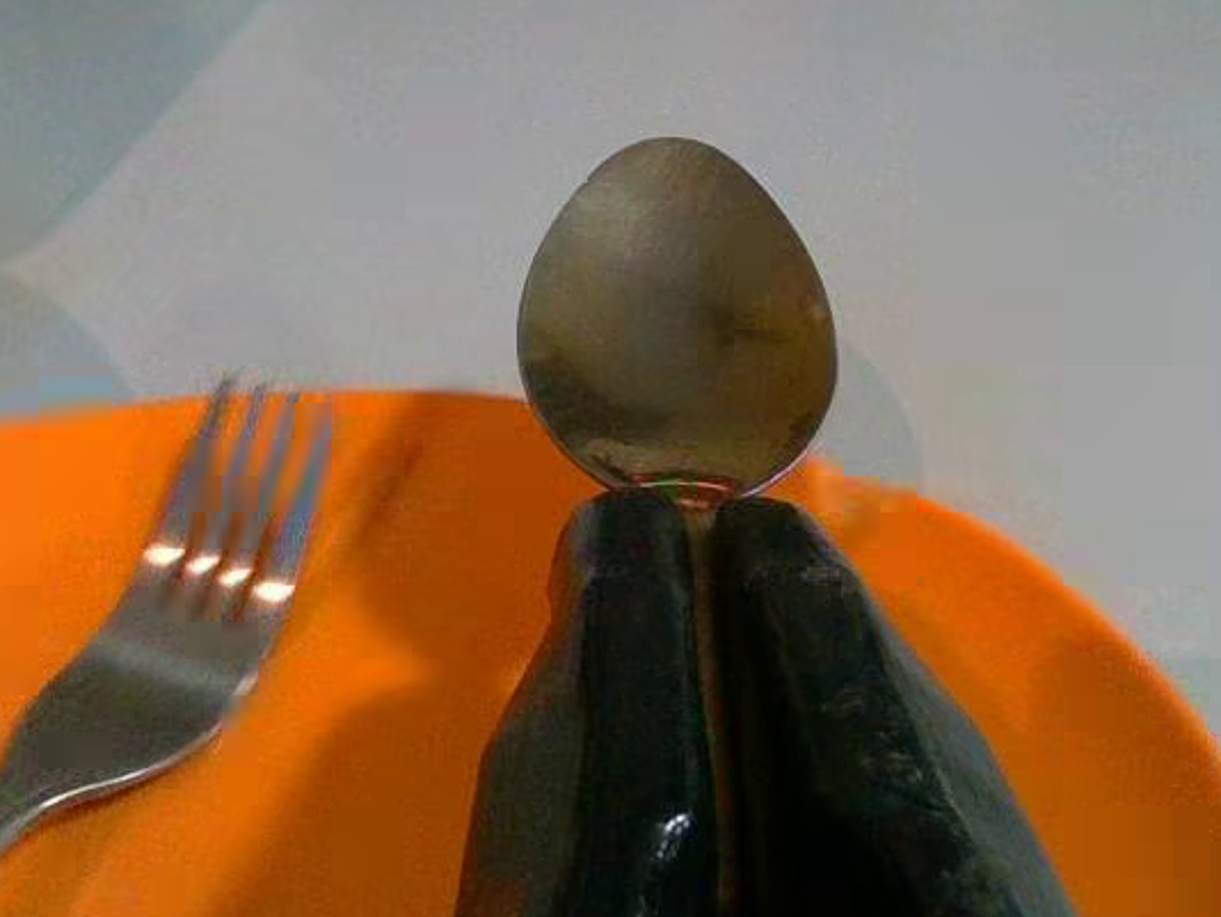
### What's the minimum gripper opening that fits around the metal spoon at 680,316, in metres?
about 0.046 m

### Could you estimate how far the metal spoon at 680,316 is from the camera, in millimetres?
about 121 mm

